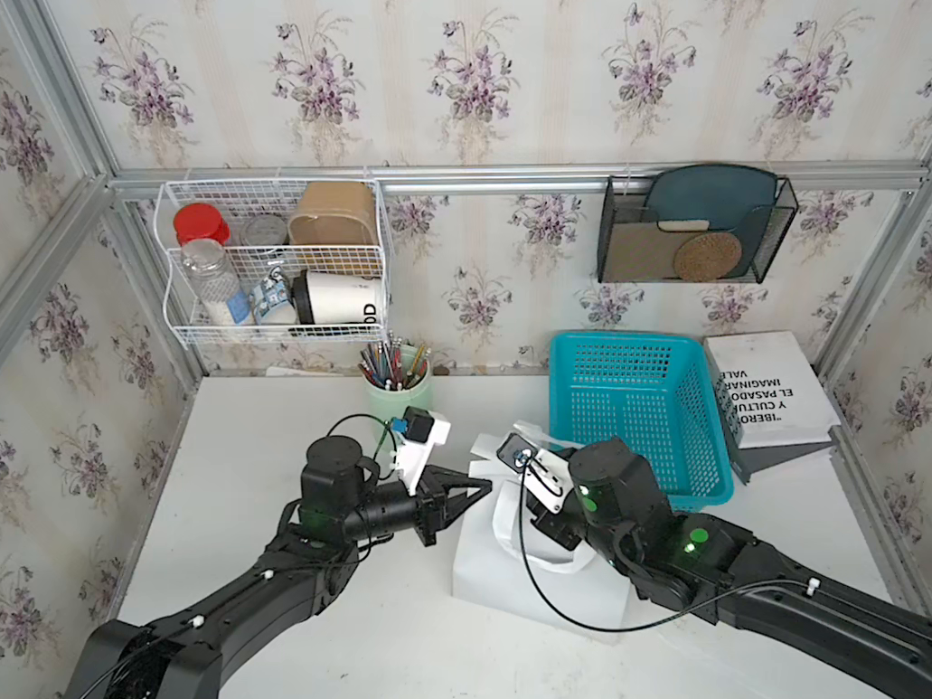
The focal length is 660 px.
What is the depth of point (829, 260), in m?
1.10
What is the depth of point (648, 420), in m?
1.16
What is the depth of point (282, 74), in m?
0.88
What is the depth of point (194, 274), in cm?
86.7
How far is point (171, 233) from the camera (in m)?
0.93
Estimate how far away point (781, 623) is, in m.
0.51
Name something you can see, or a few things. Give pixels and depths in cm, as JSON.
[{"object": "clear plastic bottle", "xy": [212, 285], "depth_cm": 93.5}, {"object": "white cylindrical cup", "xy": [317, 298], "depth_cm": 95.9}, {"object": "white book with text", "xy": [775, 394], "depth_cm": 108.2}, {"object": "round cork coaster", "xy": [699, 257], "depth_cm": 99.3}, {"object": "teal plate in organizer", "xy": [716, 198], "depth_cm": 94.3}, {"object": "red lid jar", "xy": [194, 221], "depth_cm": 93.5}]
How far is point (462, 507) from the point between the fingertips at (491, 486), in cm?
4.5
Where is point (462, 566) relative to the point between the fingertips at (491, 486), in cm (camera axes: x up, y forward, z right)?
-11.0, 6.4, -3.8
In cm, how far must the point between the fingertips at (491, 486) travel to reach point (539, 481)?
17.3
